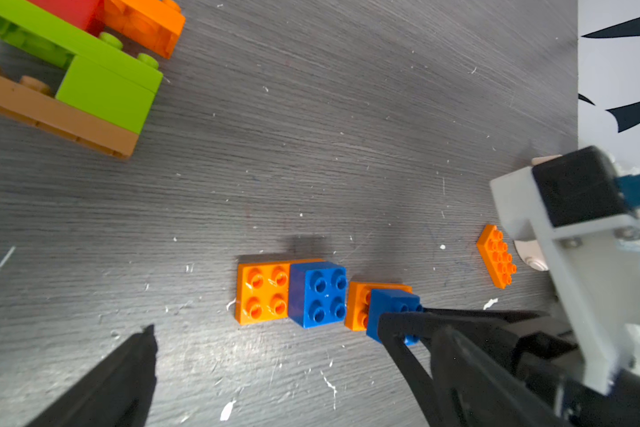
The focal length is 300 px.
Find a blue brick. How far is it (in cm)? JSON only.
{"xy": [318, 279], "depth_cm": 17.5}
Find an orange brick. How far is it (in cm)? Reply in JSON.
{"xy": [491, 242], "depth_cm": 32.5}
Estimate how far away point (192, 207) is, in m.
0.17
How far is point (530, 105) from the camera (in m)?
0.42
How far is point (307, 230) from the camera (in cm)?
21.3
